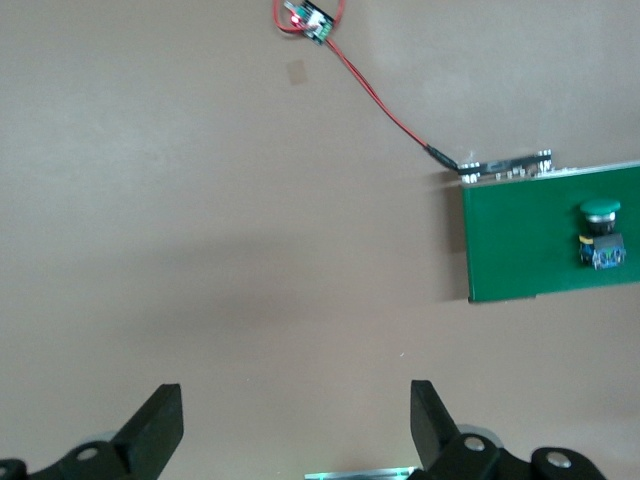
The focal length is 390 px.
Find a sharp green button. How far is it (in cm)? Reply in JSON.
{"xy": [598, 207], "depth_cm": 45.8}
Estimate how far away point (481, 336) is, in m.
0.581
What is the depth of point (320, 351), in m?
0.604
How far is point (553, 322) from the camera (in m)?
0.568
